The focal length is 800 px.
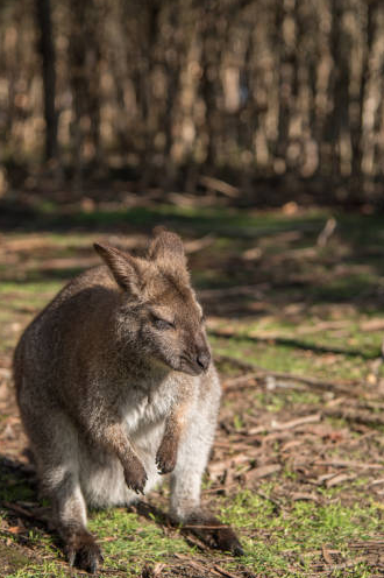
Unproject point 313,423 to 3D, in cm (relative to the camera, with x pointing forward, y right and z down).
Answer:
(406, 61, 68)

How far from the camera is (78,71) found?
12.6 metres

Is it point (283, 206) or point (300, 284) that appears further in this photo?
point (283, 206)

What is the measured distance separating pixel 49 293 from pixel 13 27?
45.2 feet

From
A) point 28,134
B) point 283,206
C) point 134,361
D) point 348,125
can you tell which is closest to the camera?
point 134,361

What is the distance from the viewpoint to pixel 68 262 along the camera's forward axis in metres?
7.75

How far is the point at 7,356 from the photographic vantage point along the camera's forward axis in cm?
492

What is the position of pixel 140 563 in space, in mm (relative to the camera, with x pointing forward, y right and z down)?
(2812, -181, 956)

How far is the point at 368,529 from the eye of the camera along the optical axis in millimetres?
3062

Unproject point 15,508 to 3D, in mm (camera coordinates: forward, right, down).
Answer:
(3198, -701, 872)

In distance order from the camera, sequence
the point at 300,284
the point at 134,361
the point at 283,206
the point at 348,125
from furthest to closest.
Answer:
the point at 348,125 > the point at 283,206 > the point at 300,284 > the point at 134,361

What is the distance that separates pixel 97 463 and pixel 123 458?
271 mm

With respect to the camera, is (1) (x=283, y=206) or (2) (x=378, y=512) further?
(1) (x=283, y=206)

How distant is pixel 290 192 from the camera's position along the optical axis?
11.9m

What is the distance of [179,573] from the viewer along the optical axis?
2751 mm

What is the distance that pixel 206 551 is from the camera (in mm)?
2966

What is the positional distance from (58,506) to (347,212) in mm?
7981

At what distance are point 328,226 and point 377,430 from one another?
16.5 feet

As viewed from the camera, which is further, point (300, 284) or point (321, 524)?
point (300, 284)

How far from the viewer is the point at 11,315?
5.83 meters

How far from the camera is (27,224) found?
10172mm

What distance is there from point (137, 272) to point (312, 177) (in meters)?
10.8

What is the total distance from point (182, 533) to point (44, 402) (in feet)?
2.41
